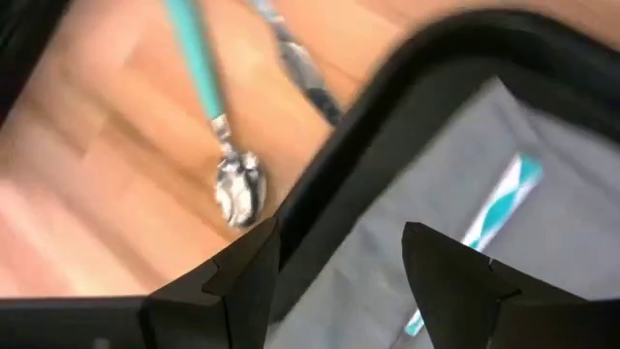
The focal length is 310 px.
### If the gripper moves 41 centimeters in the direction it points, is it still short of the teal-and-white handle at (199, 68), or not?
No.

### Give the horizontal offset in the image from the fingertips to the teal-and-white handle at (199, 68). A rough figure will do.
Left: 11 centimeters.

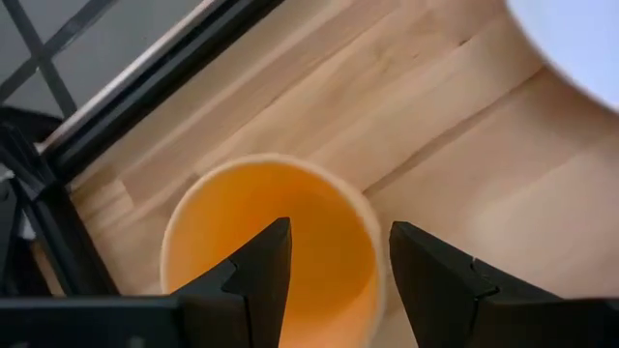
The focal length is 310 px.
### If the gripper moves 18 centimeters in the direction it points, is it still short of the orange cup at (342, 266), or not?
No.

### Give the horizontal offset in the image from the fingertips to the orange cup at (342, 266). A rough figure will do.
Right: 1 centimeter.

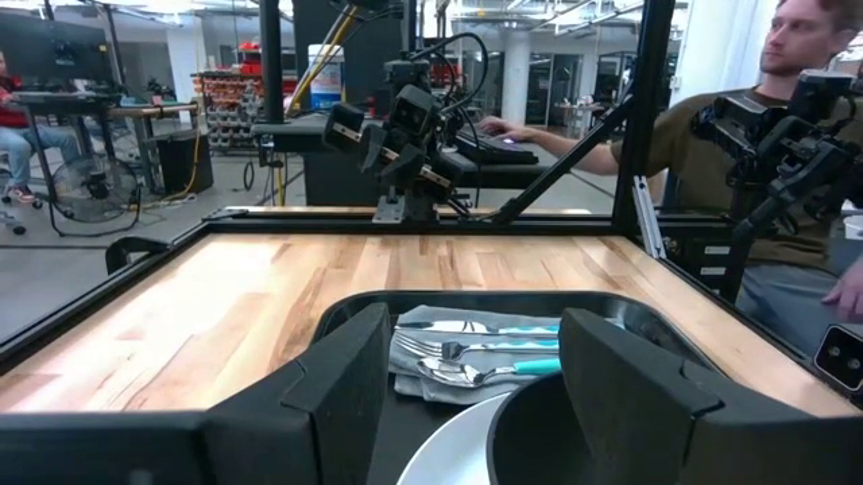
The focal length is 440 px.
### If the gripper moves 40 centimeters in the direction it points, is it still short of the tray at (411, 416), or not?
No.

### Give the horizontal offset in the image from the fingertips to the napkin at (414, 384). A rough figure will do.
Left: 3 centimeters.

